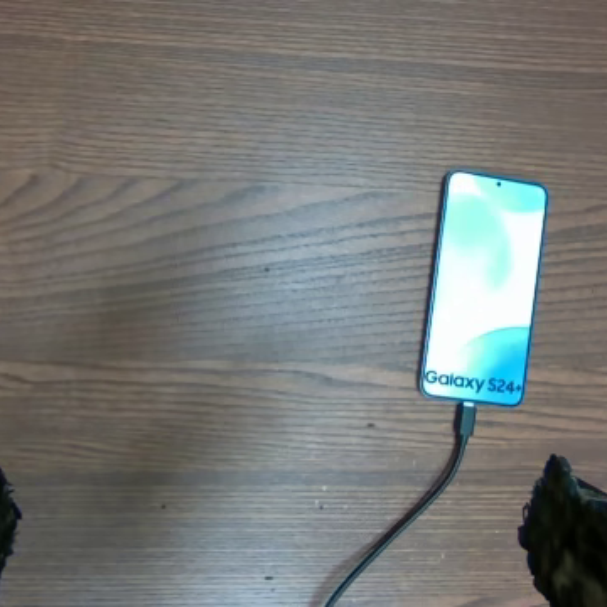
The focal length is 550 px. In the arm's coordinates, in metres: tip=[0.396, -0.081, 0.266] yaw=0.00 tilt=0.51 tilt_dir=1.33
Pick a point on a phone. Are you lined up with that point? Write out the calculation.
Phone: at (493, 213)
Going straight down, the gripper lands at: (223, 370)
Gap right in the image ≈ 0.186 m
Gap up in the image ≈ 0.111 m
Image right, in the arm's axes = (cos(yaw), sin(yaw)) = (cos(0.00), sin(0.00)) = (1.000, 0.000)
Image up, in the arm's axes = (-sin(yaw), cos(yaw)) = (0.000, 1.000)
Move = gap right × image right + gap up × image up = 0.186 × (1.000, 0.000) + 0.111 × (0.000, 1.000) = (0.186, 0.111) m
Goal = tip + move = (0.396, -0.081) + (0.186, 0.111) = (0.582, 0.030) m
Length of the move = √(0.186² + 0.111²) = 0.217 m
Lined up (within 0.02 m)? 0.217 ≥ 0.02, so no
